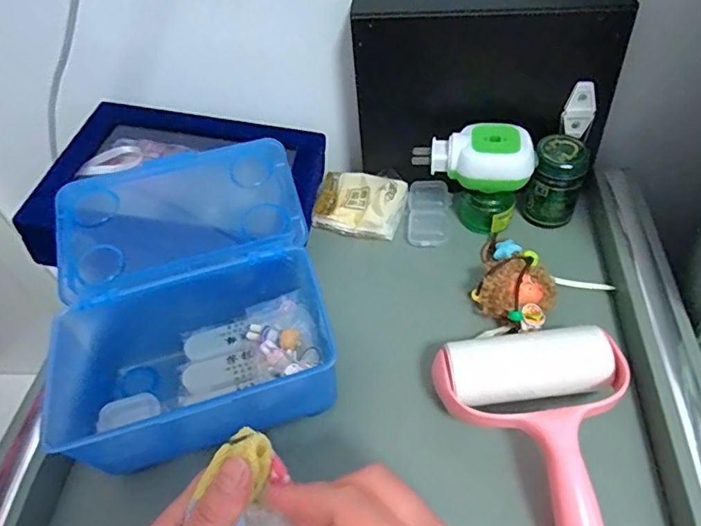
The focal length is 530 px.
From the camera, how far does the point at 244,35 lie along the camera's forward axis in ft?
1.47

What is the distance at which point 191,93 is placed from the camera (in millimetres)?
483

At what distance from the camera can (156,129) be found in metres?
0.49

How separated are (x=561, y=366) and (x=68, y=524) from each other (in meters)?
0.33

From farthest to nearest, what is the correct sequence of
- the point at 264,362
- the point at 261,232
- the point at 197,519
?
the point at 261,232 → the point at 264,362 → the point at 197,519

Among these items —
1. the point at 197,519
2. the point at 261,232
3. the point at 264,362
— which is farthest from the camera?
the point at 261,232

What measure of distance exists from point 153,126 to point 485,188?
0.983ft

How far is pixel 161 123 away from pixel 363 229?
8.21 inches

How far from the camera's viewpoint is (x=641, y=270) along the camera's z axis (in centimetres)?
38.0

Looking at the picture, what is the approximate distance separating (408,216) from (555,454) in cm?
23.1

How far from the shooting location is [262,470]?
0.27 metres

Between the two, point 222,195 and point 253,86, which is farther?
point 253,86

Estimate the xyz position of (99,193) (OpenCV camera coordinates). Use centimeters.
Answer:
(-18.1, -5.0, 39.6)

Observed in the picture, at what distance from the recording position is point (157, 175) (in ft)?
1.35

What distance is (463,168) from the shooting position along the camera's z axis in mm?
399

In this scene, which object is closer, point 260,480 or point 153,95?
point 260,480

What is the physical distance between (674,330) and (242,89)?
0.39 m

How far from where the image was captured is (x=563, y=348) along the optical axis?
1.091ft

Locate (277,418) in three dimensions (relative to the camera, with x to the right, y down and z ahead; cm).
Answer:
(-4.5, 9.8, 33.8)

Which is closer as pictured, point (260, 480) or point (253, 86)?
point (260, 480)

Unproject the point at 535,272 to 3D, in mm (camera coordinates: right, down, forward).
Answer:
(135, 7, 379)

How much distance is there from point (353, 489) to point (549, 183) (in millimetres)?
287

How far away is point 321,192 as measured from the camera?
18.83 inches
